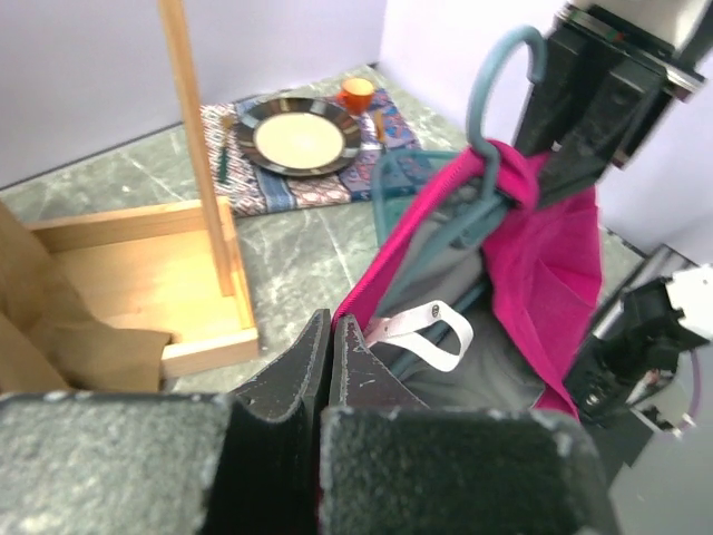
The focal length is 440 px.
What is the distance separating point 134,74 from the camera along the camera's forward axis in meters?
0.70

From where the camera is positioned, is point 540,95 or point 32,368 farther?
point 32,368

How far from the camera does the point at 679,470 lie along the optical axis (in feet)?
1.70

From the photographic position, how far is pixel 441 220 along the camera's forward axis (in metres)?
0.23

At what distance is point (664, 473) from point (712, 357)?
0.22 meters

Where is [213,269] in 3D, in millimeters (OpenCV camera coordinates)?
(-197, -2, 607)

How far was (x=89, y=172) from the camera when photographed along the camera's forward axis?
69.5cm

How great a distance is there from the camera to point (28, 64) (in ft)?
1.96

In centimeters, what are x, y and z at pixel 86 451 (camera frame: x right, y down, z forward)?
(-2.0, 1.3, 3.1)

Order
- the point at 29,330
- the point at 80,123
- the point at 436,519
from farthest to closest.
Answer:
the point at 80,123, the point at 29,330, the point at 436,519

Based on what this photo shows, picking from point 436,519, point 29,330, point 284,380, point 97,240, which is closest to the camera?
point 436,519

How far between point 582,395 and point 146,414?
619mm

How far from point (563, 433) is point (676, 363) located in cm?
58.9

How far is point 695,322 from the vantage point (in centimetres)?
44.7

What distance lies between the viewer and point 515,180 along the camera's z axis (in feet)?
0.78

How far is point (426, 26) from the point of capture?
0.88 meters

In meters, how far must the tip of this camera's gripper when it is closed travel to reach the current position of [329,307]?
0.45

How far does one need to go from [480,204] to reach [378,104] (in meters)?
0.72

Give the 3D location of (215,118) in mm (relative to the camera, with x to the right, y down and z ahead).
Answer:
(-258, -280, 802)

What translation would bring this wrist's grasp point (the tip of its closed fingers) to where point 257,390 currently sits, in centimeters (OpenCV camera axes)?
(-1.2, 0.5, -6.9)

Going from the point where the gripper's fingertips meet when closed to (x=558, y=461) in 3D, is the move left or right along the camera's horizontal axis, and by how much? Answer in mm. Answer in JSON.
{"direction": "right", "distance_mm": 20}

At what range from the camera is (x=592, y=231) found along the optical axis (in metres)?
0.39

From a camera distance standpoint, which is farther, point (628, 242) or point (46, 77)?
point (628, 242)

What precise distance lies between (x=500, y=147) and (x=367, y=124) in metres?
0.67

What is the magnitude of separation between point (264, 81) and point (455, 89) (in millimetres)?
393

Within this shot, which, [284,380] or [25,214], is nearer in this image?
[284,380]

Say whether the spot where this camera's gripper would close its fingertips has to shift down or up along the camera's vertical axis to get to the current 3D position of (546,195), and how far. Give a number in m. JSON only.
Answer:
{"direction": "up", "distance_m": 0.066}
